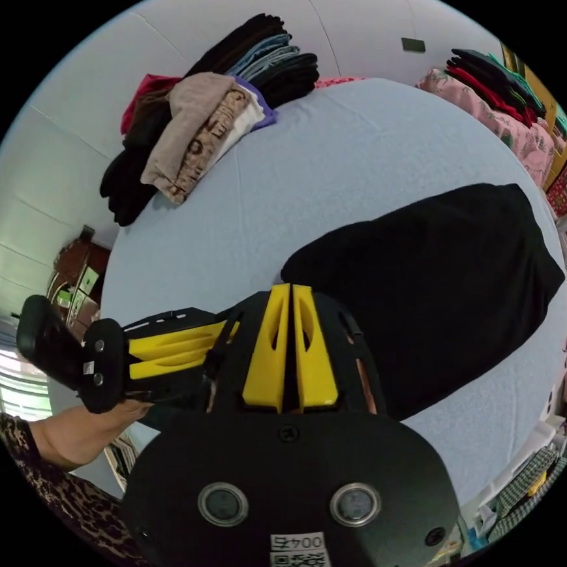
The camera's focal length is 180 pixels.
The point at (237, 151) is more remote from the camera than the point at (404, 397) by 26.7 centimeters.
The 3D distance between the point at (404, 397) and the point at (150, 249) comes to 64.8 centimeters.
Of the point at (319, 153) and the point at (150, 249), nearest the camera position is the point at (319, 153).
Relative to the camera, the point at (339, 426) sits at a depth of 4.3 centimeters.
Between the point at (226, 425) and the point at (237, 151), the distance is 55.1 centimeters.
